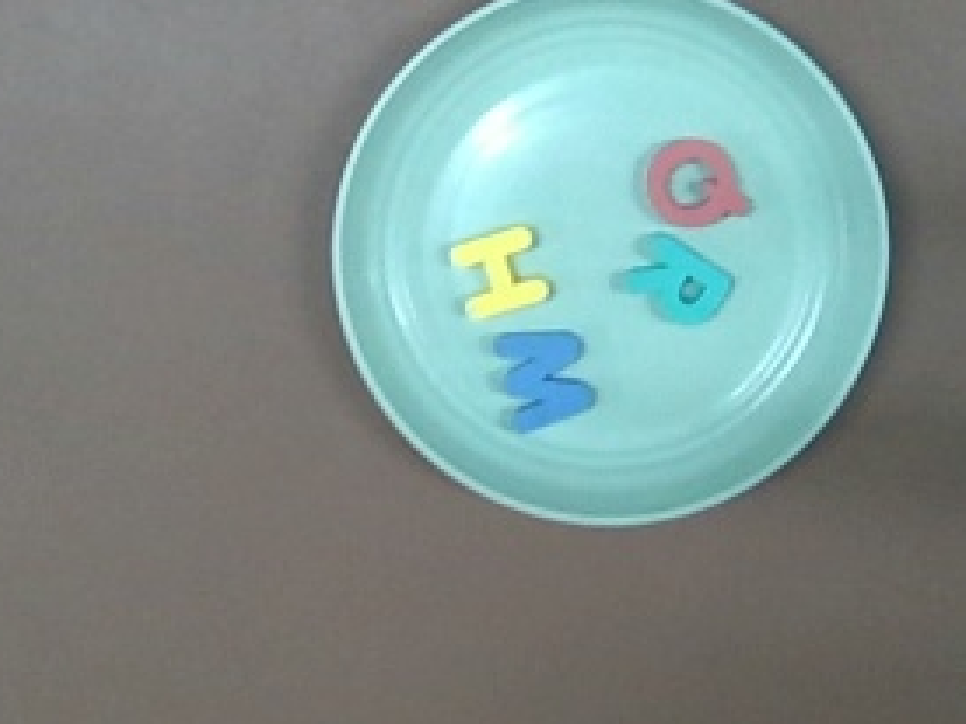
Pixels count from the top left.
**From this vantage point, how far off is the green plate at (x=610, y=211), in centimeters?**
51

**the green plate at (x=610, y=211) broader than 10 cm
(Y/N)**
Y

